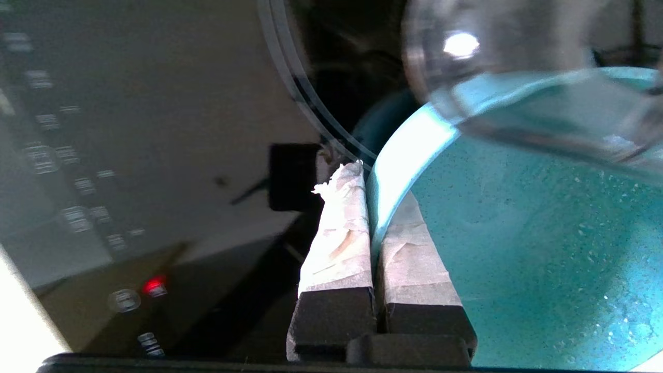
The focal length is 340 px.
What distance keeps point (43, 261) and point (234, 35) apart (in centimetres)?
15.2

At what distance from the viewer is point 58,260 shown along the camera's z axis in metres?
0.172

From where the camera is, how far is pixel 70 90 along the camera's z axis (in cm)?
15.3

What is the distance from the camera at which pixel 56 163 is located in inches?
6.29

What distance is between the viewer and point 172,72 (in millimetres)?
159

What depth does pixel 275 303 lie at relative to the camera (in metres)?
0.199

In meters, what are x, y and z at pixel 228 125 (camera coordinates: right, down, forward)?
(-0.052, -0.032, 0.170)

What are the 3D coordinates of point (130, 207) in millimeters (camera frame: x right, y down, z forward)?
(-101, 9, 169)

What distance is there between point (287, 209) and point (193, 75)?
82mm

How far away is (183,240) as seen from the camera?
0.178m

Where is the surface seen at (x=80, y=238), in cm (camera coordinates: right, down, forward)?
(-12.8, 2.5, 17.0)

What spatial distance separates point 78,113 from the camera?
0.156 meters

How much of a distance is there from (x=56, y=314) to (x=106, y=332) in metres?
0.027

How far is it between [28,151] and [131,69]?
0.064 meters

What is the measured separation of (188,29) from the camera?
0.155 meters

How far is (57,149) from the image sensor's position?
0.520 ft

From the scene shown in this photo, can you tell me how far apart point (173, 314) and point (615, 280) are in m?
0.229

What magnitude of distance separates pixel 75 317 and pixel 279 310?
0.110m
